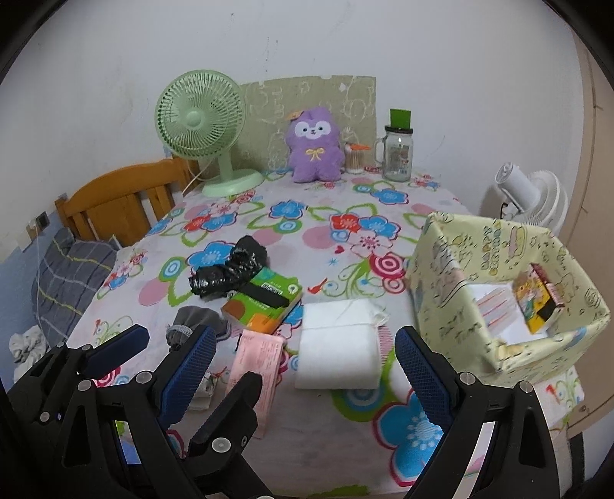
distance from camera to the purple plush toy at (315, 148)?
A) 939 millimetres
B) 536 millimetres
B) 536 millimetres
The green-and-orange booklet at (265, 301) and the crumpled black plastic bag at (226, 271): which one is nearer to the camera?
A) the green-and-orange booklet
B) the crumpled black plastic bag
A) the green-and-orange booklet
Checking: how far is the green desk fan at (200, 115) from my camera right now?
A) 391 millimetres
B) 612 millimetres
A) 391 millimetres
For this image, determine the depth of the spot at pixel (203, 402).
A) 175 millimetres
B) 117 millimetres
A) 175 millimetres
The pink paper slip at (257, 365) — depth?
A) 376 millimetres
B) 134 millimetres
C) 189 millimetres
D) 267 millimetres
C) 189 millimetres
How far does the green desk fan at (200, 115) sit from the crumpled black plastic bag at (226, 271)?
A) 360 millimetres
B) 200 millimetres
A) 360 millimetres
Is it the matt flower-print cloth cover at (384, 215) or the pale yellow open box at (453, 307) that's closer to the camera?
A) the pale yellow open box
B) the matt flower-print cloth cover
A) the pale yellow open box
What is the depth value of the spot at pixel (186, 433)?
A) 149 millimetres
B) 33 millimetres
C) 70 millimetres
A) 149 millimetres
